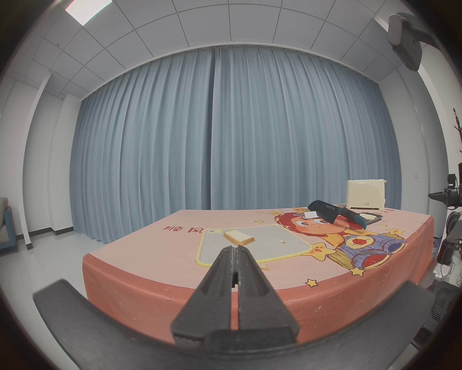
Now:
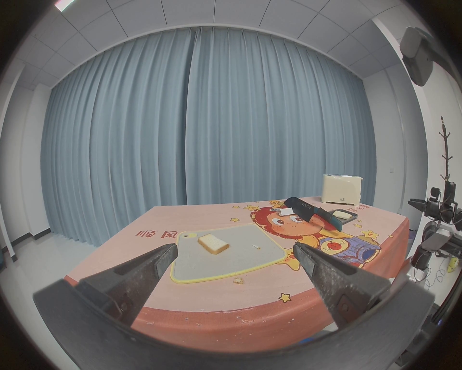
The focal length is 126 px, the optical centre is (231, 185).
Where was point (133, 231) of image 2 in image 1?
[161, 226]
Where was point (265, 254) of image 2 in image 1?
[289, 247]
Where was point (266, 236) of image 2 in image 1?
[290, 234]
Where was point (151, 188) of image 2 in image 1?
[178, 196]
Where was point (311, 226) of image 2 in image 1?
[335, 226]
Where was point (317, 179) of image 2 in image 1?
[341, 189]
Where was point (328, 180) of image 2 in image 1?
[352, 185]
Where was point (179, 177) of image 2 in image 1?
[204, 186]
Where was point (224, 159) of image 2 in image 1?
[248, 170]
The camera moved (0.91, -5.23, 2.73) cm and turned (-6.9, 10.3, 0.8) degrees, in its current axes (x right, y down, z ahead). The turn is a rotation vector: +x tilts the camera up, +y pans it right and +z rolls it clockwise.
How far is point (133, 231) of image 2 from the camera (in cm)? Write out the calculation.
Same point in image 1: (161, 226)
Lens distortion: too large to triangulate
Depth ≈ 35.9 cm
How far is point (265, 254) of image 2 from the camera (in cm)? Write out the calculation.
Same point in image 1: (289, 247)
Lens distortion: too large to triangulate
Depth ≈ 26.6 cm
